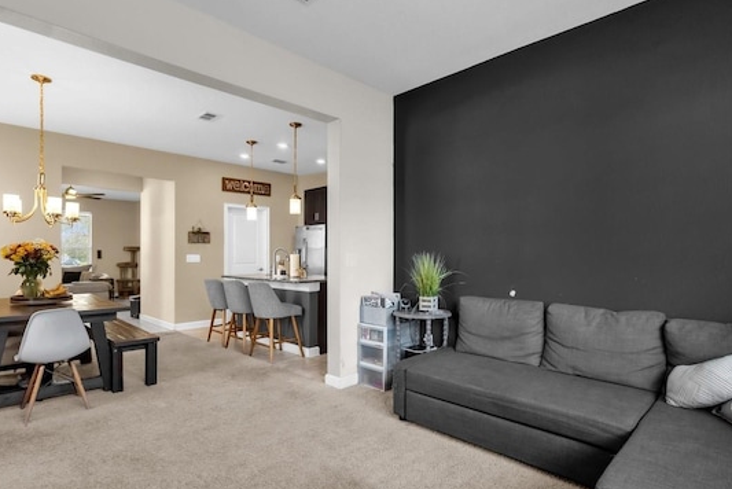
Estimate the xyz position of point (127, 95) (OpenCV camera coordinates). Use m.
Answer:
(-2.45, -1.52, 4.27)

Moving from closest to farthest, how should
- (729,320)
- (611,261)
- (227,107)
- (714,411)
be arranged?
(714,411) → (729,320) → (611,261) → (227,107)

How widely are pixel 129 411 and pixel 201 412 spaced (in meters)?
0.58

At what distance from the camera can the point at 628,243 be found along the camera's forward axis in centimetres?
278

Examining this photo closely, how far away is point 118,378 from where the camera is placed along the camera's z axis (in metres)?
3.62

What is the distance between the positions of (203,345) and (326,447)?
11.6 feet

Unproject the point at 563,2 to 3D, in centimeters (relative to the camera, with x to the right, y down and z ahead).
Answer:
(129, -158, 276)

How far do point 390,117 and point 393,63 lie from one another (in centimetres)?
76

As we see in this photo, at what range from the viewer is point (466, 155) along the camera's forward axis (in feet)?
12.2

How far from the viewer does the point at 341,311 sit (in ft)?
12.5

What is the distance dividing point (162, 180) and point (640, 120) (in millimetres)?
6541

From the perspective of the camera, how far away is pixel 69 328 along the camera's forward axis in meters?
3.11

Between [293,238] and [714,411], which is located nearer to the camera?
[714,411]

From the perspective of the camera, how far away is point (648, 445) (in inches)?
67.7

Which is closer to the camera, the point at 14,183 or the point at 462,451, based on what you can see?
the point at 462,451

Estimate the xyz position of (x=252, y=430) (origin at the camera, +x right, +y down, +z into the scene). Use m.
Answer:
(-0.80, 1.31, 2.83)

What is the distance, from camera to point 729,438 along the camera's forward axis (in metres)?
1.75

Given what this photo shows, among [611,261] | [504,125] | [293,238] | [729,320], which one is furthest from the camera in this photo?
[293,238]

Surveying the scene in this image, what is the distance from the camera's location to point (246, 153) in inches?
260

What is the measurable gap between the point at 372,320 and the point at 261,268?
15.6ft

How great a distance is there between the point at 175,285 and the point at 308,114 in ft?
14.5

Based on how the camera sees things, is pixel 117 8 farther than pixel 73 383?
No

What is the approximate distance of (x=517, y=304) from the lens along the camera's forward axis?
315 cm
